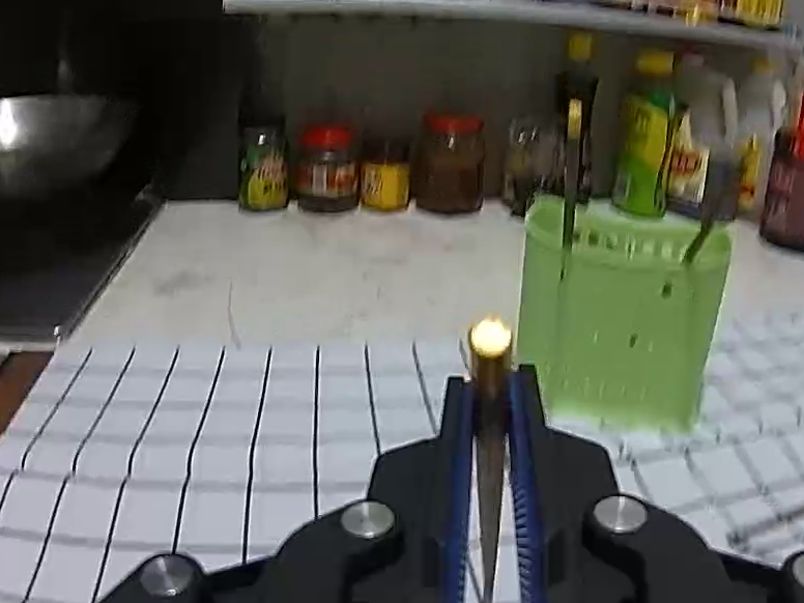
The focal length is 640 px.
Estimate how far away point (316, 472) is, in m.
0.356
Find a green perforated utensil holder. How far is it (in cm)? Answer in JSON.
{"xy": [614, 340], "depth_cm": 41.9}
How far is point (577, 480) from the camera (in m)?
0.088
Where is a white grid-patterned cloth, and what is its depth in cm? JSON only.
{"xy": [263, 452], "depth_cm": 36.5}
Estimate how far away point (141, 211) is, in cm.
76.5
